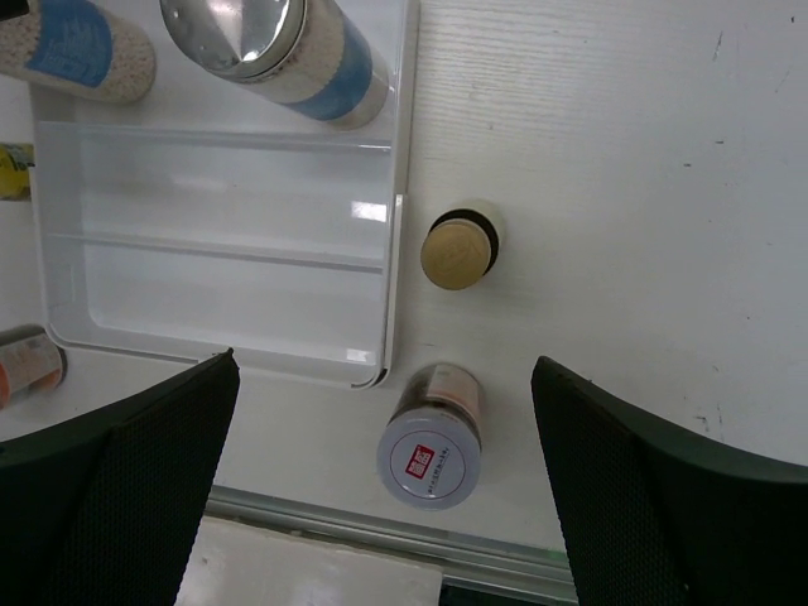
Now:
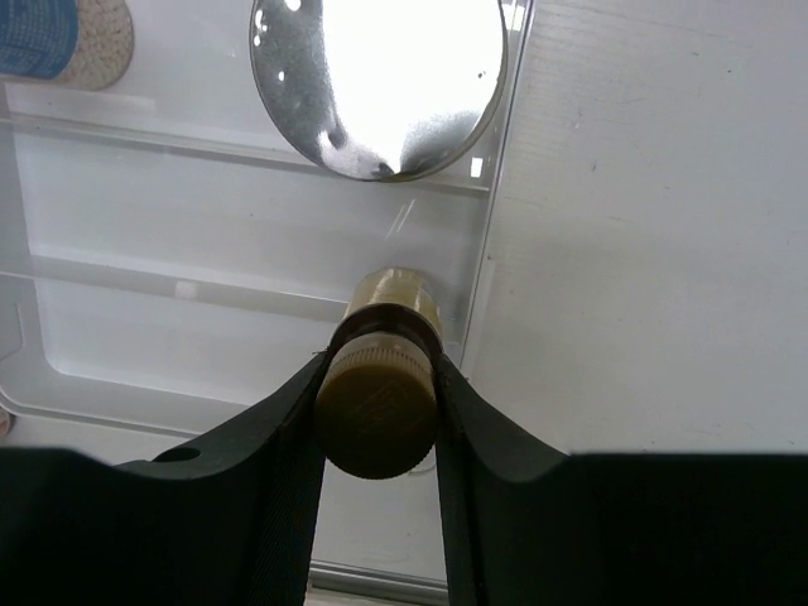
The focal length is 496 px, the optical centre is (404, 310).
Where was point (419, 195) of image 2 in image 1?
[356, 159]
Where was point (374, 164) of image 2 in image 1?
[231, 59]
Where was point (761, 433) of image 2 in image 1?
[684, 361]
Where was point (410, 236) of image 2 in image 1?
[352, 193]
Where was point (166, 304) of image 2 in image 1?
[175, 263]
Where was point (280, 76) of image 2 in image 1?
[178, 14]
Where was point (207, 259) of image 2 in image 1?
[204, 223]
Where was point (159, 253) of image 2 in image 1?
[171, 221]
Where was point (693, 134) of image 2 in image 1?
[567, 93]
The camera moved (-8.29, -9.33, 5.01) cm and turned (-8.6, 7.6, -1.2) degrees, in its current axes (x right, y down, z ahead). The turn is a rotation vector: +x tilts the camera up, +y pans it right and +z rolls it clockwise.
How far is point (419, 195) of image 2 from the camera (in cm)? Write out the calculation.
Match in image 1: (356, 159)
Lens distortion: small
With the camera's turn undone = (356, 159) rotated by (8.6, -7.6, 1.2) degrees = (287, 67)
Shift in x = 287 - 419 = -132 px
Pixels from centre = 287 - 404 = -117 px
Depth = (focal length · move right - pixels from centre · move ahead) / shift = (496 · (-8.29) - (-117) · 5.01) / (-132) = (-4111.84 - (-586.17)) / (-132) = -3525.67 / (-132) = 26.7 cm
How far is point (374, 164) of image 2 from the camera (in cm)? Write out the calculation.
Match in image 1: (231, 59)
Lens distortion: small
With the camera's turn undone = (231, 59) rotated by (8.6, -7.6, 1.2) degrees = (138, -68)
Shift in x = 138 - 374 = -236 px
Pixels from centre = 138 - 404 = -266 px
Depth = (focal length · move right - pixels from centre · move ahead) / shift = (496 · (-8.29) - (-266) · 5.01) / (-236) = (-4111.84 - (-1332.66)) / (-236) = -2779.18 / (-236) = 11.8 cm
